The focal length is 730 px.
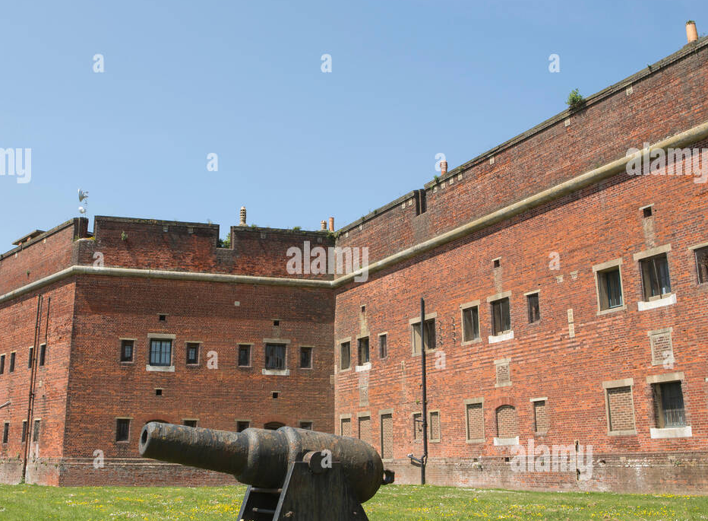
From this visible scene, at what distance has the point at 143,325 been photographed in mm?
28476

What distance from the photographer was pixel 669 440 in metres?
17.1

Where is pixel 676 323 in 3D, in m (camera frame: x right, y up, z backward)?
(7.66, -1.51, -17.54)

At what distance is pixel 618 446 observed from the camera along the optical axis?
1825cm

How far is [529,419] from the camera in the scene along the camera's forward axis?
68.3 ft

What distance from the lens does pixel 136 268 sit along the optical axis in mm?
28861

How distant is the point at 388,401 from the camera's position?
2644 centimetres

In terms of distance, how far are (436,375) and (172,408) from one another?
35.1 feet

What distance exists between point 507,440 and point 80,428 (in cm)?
1585

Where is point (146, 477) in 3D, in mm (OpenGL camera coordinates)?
(-7840, -8195, -26894)

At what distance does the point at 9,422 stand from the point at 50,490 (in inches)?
364

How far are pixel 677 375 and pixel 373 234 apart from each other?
1390 cm

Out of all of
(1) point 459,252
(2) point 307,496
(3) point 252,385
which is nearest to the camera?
(2) point 307,496

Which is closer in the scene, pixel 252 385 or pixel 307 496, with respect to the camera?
pixel 307 496

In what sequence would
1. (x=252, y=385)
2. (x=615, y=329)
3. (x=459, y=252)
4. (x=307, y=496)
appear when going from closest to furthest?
1. (x=307, y=496)
2. (x=615, y=329)
3. (x=459, y=252)
4. (x=252, y=385)

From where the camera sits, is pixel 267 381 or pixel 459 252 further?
pixel 267 381

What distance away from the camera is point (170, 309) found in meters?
28.9

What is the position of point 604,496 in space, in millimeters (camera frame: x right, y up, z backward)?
(5753, -5420, -16688)

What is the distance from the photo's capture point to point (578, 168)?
2081cm

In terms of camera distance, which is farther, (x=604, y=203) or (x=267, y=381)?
(x=267, y=381)

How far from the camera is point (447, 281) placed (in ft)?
80.3

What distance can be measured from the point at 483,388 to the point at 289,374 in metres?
9.71

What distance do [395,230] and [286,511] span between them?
1955 centimetres
